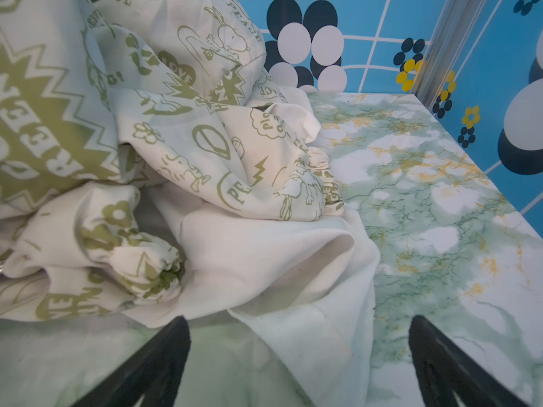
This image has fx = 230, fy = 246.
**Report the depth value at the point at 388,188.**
9.3 inches.

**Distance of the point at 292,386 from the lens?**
5.5 inches.

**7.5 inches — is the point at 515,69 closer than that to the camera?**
No.

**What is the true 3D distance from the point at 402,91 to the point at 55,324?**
21.3 inches.

